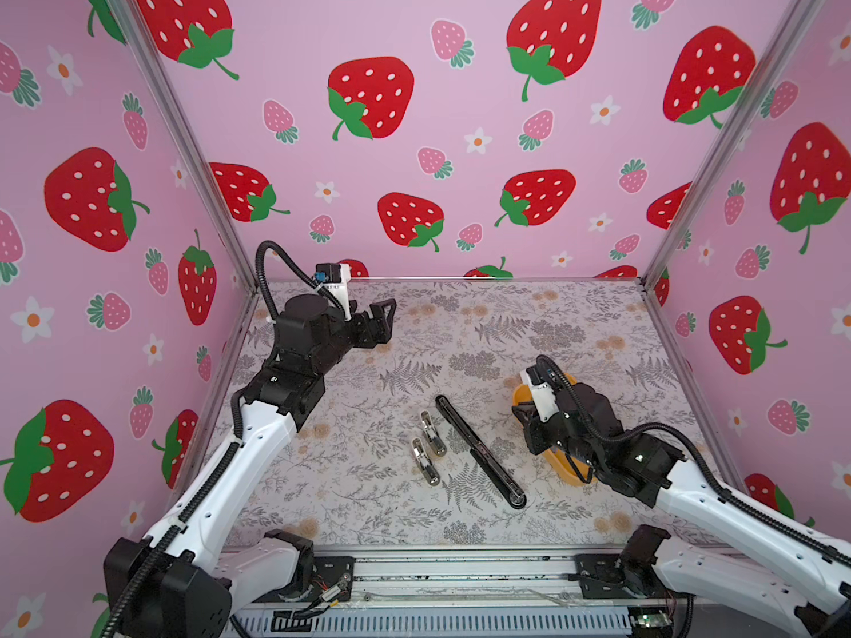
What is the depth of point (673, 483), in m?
0.517
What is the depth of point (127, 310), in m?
0.767
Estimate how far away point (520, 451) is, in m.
0.911
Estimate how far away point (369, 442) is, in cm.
92.6
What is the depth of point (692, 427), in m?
0.948
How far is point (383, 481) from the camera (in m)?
0.873
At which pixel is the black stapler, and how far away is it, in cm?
(485, 461), 87.3 cm
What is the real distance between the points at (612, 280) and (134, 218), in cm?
121.7
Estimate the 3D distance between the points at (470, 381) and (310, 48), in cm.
78.6
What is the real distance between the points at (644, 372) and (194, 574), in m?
1.006
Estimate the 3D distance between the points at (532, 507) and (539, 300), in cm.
57.2
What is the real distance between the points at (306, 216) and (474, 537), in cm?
86.2
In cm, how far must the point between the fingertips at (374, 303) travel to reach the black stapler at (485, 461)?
40.9
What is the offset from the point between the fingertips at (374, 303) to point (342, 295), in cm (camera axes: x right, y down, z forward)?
-3.6, -0.8, -10.0
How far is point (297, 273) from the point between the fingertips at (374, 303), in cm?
17.7
